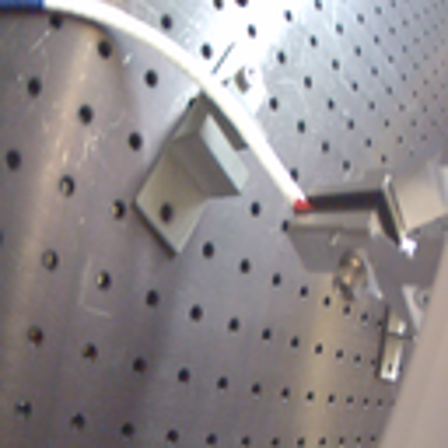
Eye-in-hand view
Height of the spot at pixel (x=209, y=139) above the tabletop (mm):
26
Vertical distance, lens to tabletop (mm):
148
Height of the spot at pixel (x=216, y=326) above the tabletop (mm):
0
